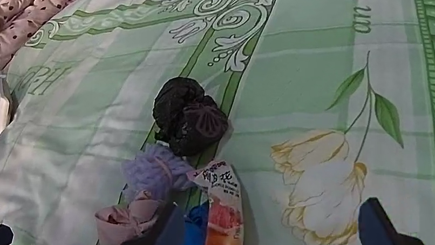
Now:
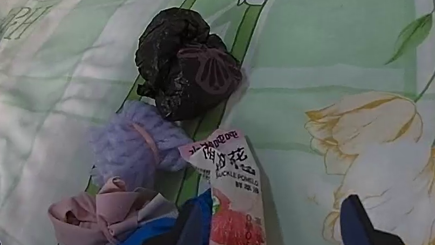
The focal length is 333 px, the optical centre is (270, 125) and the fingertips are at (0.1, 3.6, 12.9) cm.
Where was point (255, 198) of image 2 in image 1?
[236, 199]
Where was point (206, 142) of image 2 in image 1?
[204, 169]
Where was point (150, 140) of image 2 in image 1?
[166, 168]
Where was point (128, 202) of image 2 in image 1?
[153, 208]
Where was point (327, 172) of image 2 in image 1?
[284, 183]
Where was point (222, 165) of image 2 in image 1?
[215, 180]
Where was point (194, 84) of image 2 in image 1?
[195, 130]
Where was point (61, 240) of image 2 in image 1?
[101, 236]
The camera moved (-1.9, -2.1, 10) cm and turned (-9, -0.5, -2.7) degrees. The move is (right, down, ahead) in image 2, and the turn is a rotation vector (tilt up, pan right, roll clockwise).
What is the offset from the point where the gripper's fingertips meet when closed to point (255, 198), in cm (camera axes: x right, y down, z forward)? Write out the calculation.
In image 1: (236, 199)
Lens distortion: small
Without the rotation = (236, 199) rotated by (9, 0.5, 2.7) degrees = (237, 144)
Parallax in y = 144 − 198 = -54 px
Pixels from centre = 144 − 125 = 19 px
Depth = (focal length × move down − pixels from centre × move ahead) ÷ parallax = (333 × (-2.1) − 19 × 10) ÷ (-54) = (-699.3 − 190) ÷ (-54) = -889.3 ÷ (-54) = 16.5 cm
Right of the camera = (x − centre x) × depth ÷ focal length = (255 − 270) × 16.5 ÷ 333 = -0.7 cm
Down from the camera = (y − centre y) × depth ÷ focal length = (198 − 125) × 16.5 ÷ 333 = 3.6 cm
From the fingertips = (right, down, depth) − fingertips = (-0.7, 3.6, 16.5) − (0.1, 3.6, 12.9) = (-0.8, 0.0, 3.6) cm
Between the fingers? no
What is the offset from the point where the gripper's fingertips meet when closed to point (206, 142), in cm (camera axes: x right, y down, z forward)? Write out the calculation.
In image 1: (204, 169)
Lens distortion: small
Without the rotation = (204, 169) rotated by (9, 0.5, 2.7) degrees = (207, 113)
Parallax in y = 113 − 142 = -29 px
Pixels from centre = 113 − 125 = -12 px
Depth = (focal length × move down − pixels from centre × move ahead) ÷ parallax = (333 × (-2.1) − (-12) × 10) ÷ (-29) = (-699.3 − (-120)) ÷ (-29) = -579.3 ÷ (-29) = 20.0 cm
Right of the camera = (x − centre x) × depth ÷ focal length = (206 − 270) × 20.0 ÷ 333 = -3.8 cm
Down from the camera = (y − centre y) × depth ÷ focal length = (142 − 125) × 20.0 ÷ 333 = 1.0 cm
From the fingertips = (right, down, depth) − fingertips = (-3.8, 1.0, 20.0) − (0.1, 3.6, 12.9) = (-3.9, -2.6, 7.1) cm
Between the fingers? no
